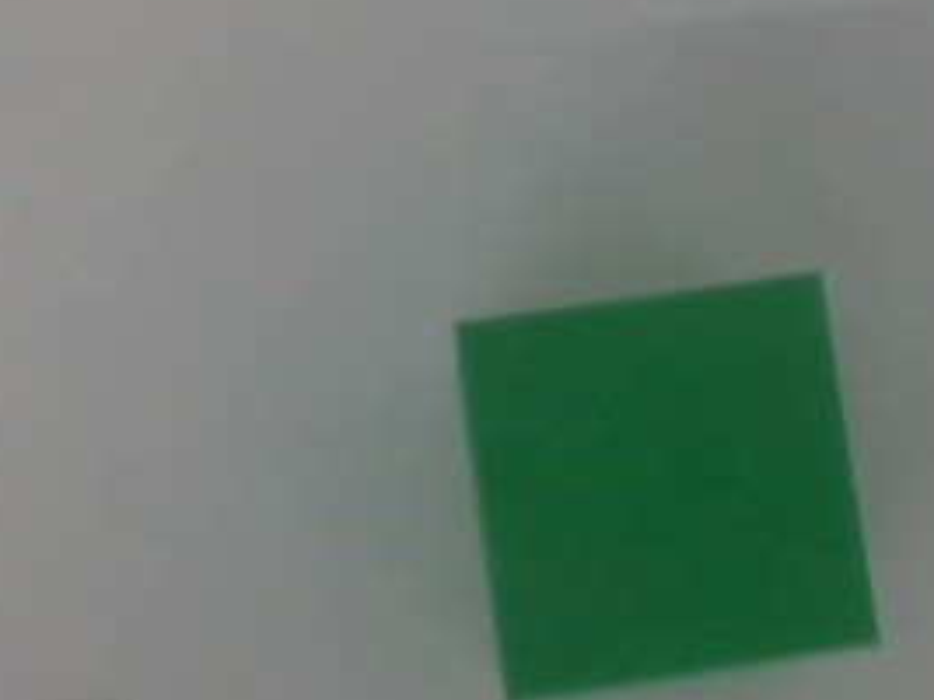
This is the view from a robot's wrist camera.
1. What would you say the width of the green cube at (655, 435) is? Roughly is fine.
Roughly 5 centimeters.
